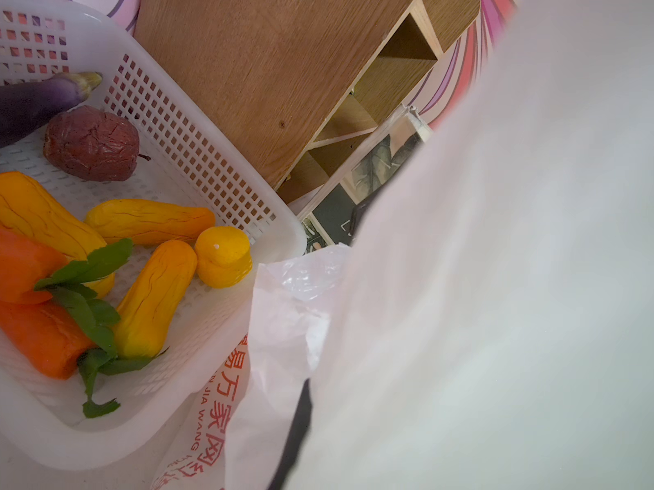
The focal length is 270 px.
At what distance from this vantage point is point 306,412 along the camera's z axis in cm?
7.7

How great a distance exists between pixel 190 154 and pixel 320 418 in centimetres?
33.8

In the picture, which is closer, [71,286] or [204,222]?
[71,286]

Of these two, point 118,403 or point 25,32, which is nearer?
point 118,403

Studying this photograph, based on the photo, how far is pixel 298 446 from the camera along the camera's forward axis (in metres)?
0.065

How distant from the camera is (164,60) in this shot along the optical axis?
1.101 ft

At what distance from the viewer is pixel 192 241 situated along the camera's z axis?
1.021 ft

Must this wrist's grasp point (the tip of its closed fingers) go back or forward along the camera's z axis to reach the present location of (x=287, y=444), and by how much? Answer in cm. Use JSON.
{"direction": "back", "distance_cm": 2.8}

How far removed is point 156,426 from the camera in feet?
0.499

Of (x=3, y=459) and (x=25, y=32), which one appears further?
(x=25, y=32)

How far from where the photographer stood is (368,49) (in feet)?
0.800

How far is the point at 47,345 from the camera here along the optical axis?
184 millimetres

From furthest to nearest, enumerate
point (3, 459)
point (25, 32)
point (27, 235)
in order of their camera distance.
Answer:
point (25, 32)
point (27, 235)
point (3, 459)

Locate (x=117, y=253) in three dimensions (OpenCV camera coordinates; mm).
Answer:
(-146, 5, 186)

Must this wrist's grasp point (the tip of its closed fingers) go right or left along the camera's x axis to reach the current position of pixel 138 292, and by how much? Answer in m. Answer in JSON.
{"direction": "left", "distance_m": 0.158}

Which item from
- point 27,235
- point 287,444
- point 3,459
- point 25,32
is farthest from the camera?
point 25,32

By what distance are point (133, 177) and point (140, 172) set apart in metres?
0.012

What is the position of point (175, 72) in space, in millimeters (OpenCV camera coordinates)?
(-191, -203, 335)

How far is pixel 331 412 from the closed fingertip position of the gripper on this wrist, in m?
0.015

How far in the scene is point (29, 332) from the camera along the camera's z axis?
7.17 inches

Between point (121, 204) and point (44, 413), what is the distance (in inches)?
7.32

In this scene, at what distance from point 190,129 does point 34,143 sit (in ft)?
0.492

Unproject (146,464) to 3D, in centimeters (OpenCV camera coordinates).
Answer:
(-14.4, 16.4, 21.5)

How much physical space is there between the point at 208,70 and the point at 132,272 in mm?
230

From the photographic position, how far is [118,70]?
31.5cm

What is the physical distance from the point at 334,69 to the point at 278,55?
0.063m

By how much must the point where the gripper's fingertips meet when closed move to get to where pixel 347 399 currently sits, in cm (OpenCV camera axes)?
(1.3, 1.4, 2.7)
